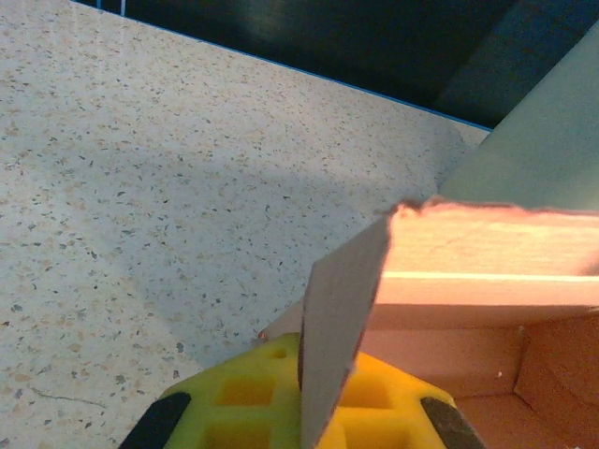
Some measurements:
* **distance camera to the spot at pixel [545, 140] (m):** 0.236
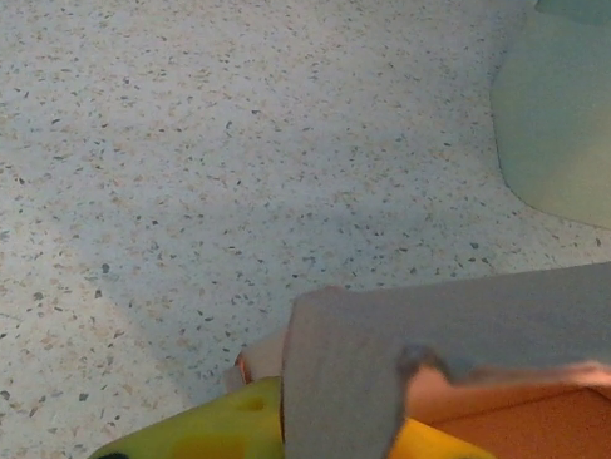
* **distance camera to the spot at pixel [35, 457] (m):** 0.153
